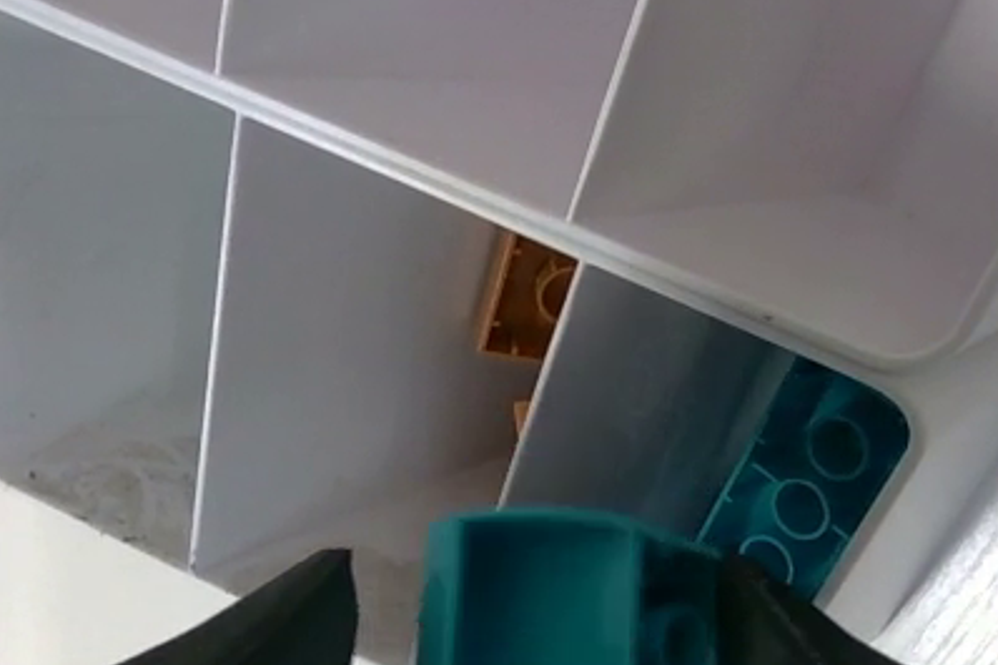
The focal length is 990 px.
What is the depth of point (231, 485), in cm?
18.5
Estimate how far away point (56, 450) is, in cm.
20.5
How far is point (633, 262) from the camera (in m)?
0.132
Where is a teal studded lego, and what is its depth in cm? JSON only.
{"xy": [567, 623], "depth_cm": 13.2}
